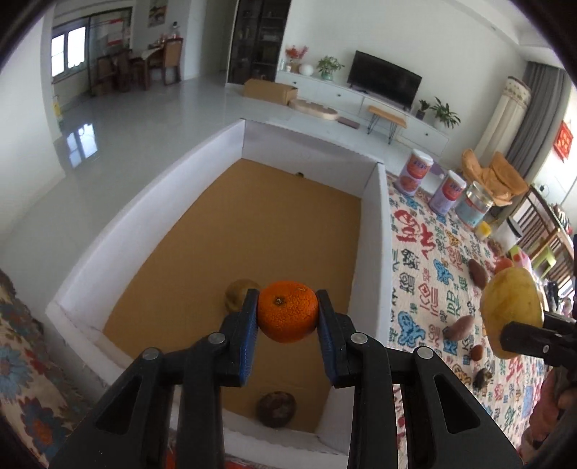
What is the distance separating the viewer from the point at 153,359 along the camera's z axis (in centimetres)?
6.2

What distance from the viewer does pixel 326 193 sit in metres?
0.45

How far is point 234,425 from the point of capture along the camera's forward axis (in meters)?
0.17

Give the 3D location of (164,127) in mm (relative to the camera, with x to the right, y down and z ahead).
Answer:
(-1150, -1059, 1699)

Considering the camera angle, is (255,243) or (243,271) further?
(255,243)

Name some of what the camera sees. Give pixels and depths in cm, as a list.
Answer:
- white box (144, 202): 22.6 cm

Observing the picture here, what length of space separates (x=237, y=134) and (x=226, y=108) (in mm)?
2191

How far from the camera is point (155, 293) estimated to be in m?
0.25

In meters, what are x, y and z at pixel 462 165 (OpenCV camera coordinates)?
(1.648, -0.685, 1.502)

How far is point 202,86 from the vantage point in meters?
2.73

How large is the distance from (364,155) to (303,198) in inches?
5.90

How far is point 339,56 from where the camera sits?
6.643ft

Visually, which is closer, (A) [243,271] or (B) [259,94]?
(A) [243,271]

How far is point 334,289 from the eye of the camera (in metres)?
0.31

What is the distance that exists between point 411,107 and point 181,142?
262.2 centimetres

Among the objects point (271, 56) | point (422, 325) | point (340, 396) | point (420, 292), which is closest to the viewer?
point (340, 396)

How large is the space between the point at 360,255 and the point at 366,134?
2.41 meters

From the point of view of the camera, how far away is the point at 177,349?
0.693 ft
